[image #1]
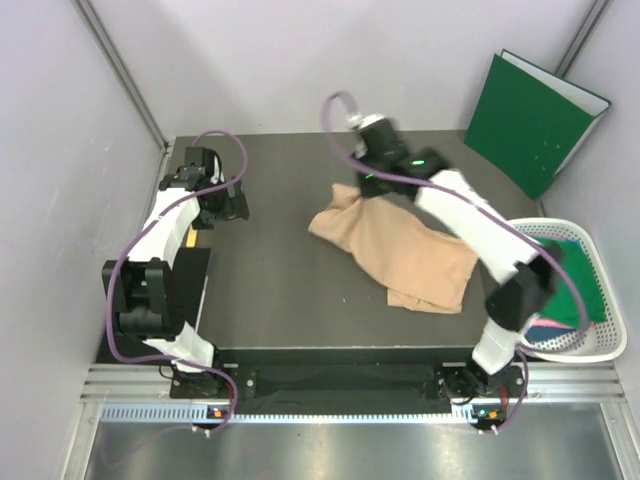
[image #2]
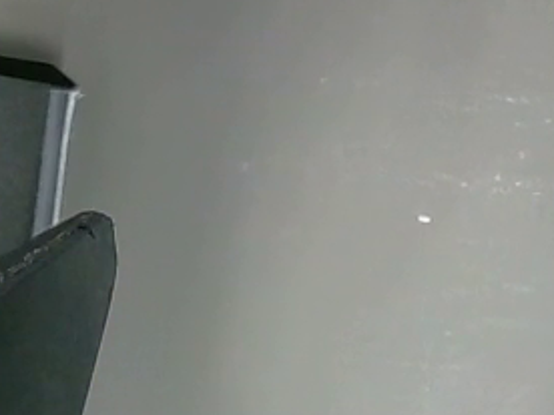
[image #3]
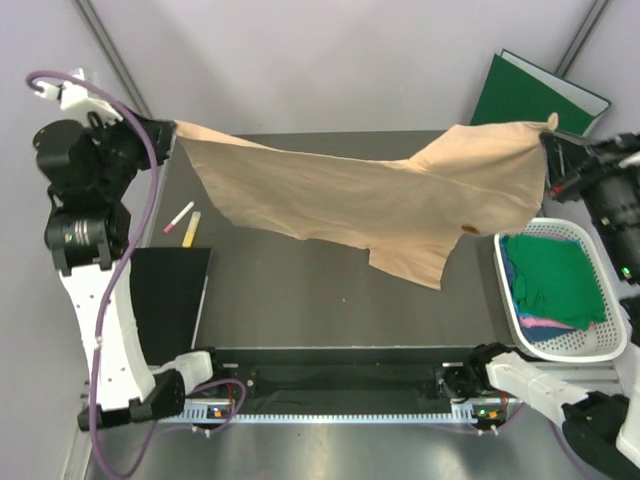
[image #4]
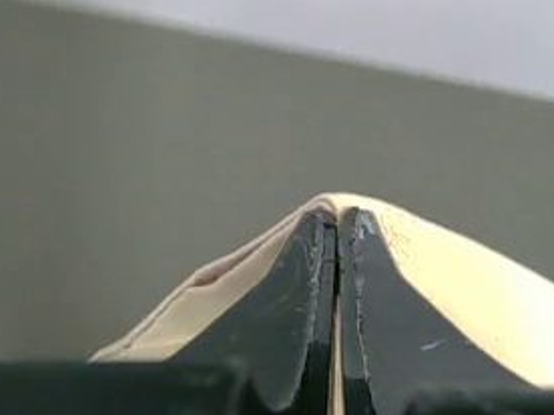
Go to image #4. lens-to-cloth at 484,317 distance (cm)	23.1
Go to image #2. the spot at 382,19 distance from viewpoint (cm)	24.6
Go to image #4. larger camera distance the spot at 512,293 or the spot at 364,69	spot at 364,69
